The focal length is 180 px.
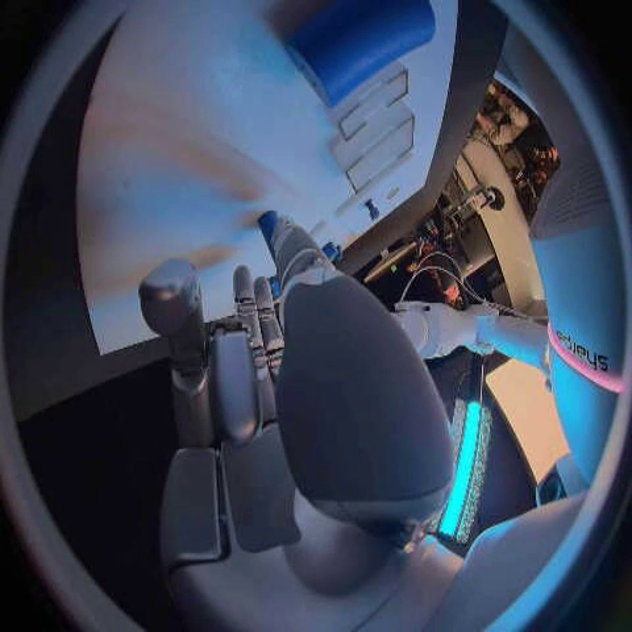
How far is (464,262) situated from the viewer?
1.06 metres

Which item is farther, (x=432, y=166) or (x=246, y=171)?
(x=432, y=166)

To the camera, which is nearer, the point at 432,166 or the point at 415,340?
the point at 432,166

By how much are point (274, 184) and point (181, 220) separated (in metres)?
0.07

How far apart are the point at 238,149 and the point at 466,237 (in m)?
1.62

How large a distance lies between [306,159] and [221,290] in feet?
0.50

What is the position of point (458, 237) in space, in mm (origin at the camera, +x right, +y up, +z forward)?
(1142, 483, 1052)

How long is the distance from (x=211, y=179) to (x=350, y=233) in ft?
0.82

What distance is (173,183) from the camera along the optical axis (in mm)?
70

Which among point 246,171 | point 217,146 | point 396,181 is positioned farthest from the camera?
point 396,181

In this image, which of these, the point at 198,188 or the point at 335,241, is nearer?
the point at 198,188

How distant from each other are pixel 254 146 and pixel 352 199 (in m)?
0.14

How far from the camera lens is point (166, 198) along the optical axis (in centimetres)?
7.2

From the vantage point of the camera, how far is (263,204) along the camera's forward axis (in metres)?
0.13

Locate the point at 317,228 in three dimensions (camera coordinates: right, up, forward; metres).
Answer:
(0.008, 0.088, 0.215)

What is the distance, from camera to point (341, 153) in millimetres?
122

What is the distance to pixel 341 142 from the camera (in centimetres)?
11.2

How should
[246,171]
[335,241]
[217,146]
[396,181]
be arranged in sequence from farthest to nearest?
[335,241] → [396,181] → [246,171] → [217,146]

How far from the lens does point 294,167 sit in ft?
0.38

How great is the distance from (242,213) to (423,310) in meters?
0.39

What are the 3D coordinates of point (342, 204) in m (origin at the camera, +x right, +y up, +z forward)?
(0.037, 0.106, 0.196)

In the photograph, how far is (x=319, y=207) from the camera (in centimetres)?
17.9

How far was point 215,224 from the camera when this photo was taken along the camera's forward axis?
0.11 meters
